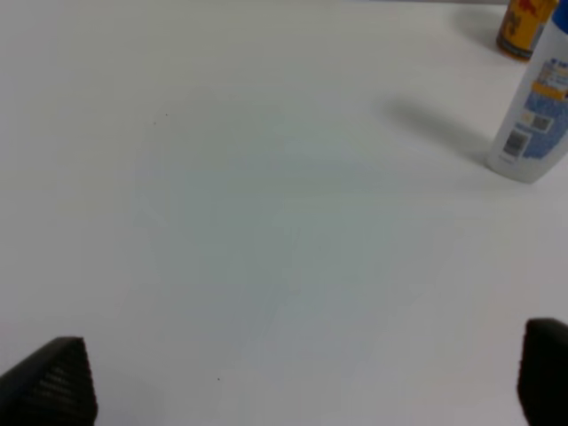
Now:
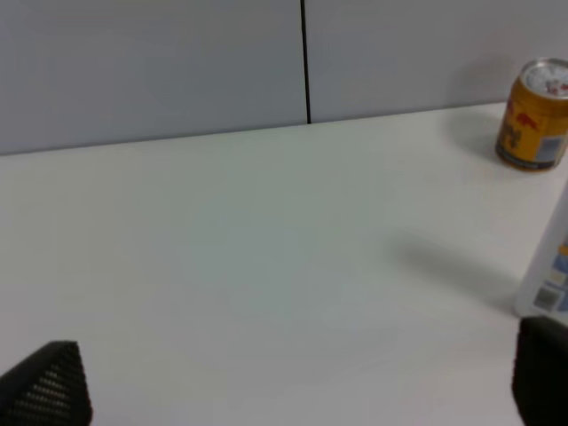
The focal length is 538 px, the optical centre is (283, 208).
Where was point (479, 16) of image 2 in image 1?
out of view
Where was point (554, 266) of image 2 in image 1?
[525, 106]
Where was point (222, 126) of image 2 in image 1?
out of view
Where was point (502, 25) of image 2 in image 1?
out of view
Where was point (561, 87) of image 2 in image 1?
out of view
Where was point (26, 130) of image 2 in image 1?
out of view
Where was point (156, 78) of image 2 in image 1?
out of view
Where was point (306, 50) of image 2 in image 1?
out of view
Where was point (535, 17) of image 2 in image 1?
out of view
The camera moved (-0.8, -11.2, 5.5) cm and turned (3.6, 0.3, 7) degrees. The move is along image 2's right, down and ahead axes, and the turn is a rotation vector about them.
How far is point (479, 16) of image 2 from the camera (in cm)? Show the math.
Match in image 1: out of view, so can't triangulate
Estimated depth ~ 53.0 cm
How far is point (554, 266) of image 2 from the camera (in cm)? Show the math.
Match in image 1: (525, 106)
Lens distortion: small
Corrected for the turn = (525, 106) rotated by (-3.6, -0.3, -7) degrees = (507, 113)
Disparity in y = 113 - 266 = -153 px
Pixels from centre = 113 - 208 = -95 px
Depth = (focal length * move down - pixels from centre * move ahead) / disparity = (538 * (-11.2) - (-95) * 5.5) / (-153) = (-6025.6 - (-522.5)) / (-153) = -5503.1 / (-153) = 36.0 cm
